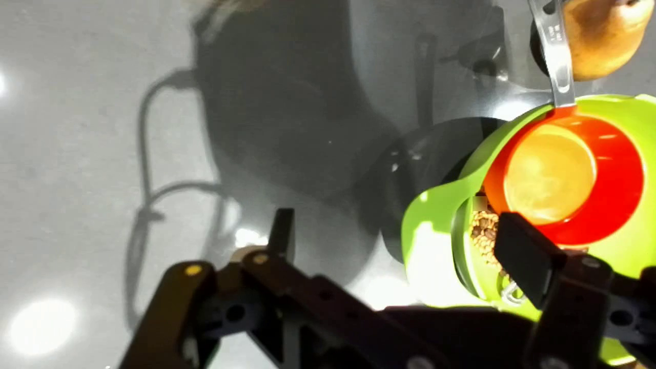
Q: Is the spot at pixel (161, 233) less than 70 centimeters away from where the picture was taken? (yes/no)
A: Yes
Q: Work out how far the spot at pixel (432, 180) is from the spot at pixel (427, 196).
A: 9.1 centimeters
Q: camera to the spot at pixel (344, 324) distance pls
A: 8.1 centimeters
